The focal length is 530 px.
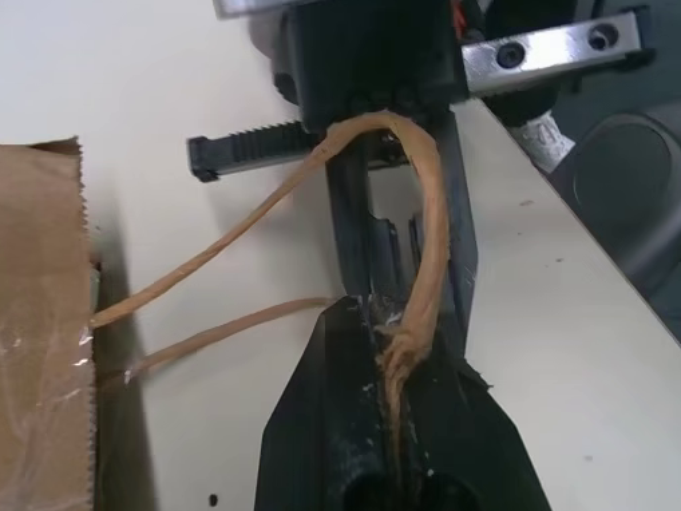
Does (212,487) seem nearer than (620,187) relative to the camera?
Yes

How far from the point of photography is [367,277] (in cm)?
12.2

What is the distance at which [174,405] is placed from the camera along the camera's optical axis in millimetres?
155

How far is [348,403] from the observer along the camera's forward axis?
65 millimetres

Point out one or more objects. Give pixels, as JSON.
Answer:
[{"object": "cord handle", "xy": [435, 230]}]

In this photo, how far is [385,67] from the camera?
109 mm

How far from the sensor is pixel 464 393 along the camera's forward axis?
0.218 ft

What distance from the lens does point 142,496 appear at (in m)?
0.143

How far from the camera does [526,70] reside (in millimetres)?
120

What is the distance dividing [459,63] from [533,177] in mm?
86

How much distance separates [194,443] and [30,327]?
0.055 m

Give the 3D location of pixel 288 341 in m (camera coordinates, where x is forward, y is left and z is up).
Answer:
(0.158, 0.016, -0.026)

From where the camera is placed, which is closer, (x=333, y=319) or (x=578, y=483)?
(x=333, y=319)

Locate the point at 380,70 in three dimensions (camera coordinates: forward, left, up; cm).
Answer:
(10.9, -0.8, 3.8)

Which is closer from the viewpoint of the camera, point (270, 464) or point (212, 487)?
point (270, 464)

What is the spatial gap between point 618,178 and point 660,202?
0.028 metres

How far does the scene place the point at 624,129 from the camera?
1.060ft

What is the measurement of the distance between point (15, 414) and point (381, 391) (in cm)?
10.2
